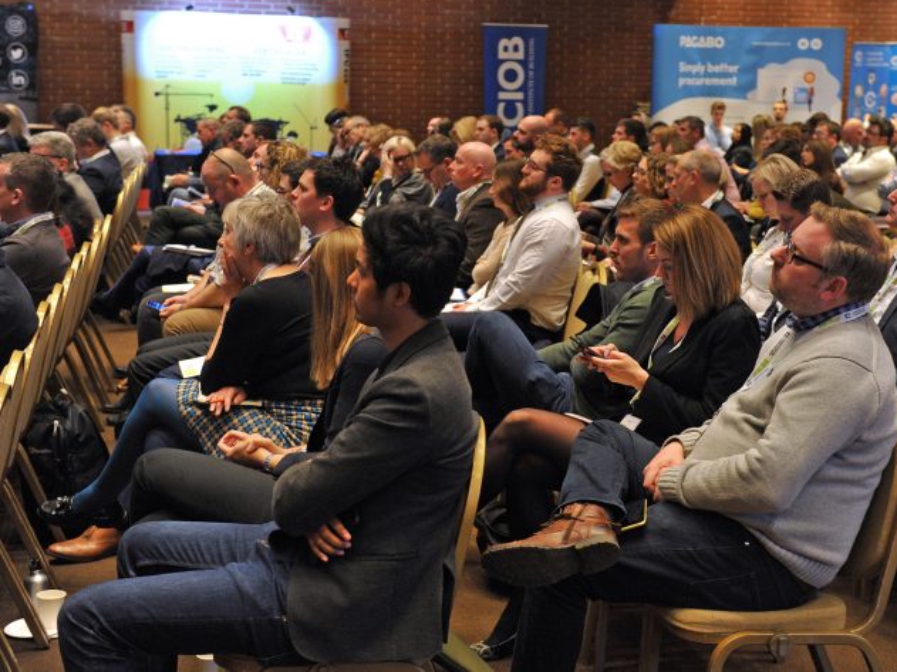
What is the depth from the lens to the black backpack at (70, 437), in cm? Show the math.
Opposite edges: (42, 399), (85, 487)
True size parallel to the image plane ≈ 32.6 cm
Size in pixels = √((85 - 42)² + (487 - 399)²) = 98 px
Focal length ≈ 1210 px
Depth = focal length × true size / size in pixels = 1210 × 32.6 / 98 = 402.5 cm
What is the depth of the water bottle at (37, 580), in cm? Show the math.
Opposite edges: (31, 559), (46, 589)
True size parallel to the image plane ≈ 10.2 cm
Size in pixels = √((46 - 31)² + (589 - 559)²) = 34 px
Depth = focal length × true size / size in pixels = 1210 × 10.2 / 34 = 363.0 cm
